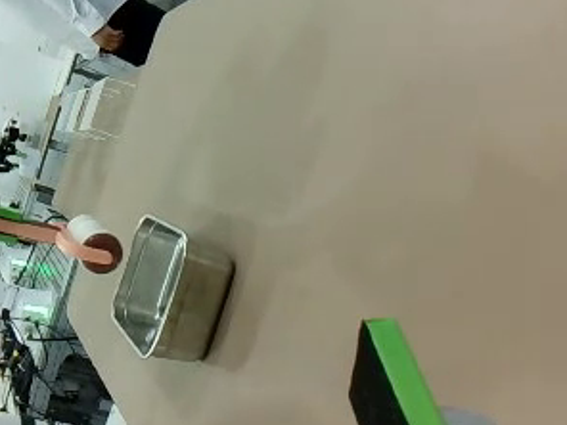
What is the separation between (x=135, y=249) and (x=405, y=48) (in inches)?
15.98

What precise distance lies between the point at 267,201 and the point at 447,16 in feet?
0.804

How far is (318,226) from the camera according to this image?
21.37 inches

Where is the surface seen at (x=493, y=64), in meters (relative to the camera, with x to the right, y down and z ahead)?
(0.133, -0.090, 0.415)

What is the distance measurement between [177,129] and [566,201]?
688 millimetres

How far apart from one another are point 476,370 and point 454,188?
0.114 meters

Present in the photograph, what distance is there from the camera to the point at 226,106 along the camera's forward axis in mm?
802

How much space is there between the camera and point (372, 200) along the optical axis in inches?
19.29

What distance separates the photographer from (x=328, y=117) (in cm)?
58.1

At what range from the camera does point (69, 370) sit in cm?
219.2

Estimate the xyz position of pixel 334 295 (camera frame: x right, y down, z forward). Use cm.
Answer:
(3.7, 5.9, 49.4)

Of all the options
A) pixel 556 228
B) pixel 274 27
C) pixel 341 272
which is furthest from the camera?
pixel 274 27

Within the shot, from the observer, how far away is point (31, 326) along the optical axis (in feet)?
6.863

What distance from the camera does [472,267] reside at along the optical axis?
38.4 centimetres

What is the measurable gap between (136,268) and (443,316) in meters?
0.461

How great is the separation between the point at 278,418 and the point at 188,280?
16.5 cm

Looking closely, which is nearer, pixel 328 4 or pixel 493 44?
pixel 493 44

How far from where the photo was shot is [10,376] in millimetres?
2282

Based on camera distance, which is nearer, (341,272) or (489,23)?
(489,23)

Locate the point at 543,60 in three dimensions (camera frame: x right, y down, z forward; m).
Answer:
(0.151, -0.084, 0.376)

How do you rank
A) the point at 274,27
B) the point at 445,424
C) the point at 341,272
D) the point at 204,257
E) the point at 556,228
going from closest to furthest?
the point at 445,424 < the point at 556,228 < the point at 341,272 < the point at 204,257 < the point at 274,27

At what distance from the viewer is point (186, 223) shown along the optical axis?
0.806m

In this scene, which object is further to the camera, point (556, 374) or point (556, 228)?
point (556, 228)
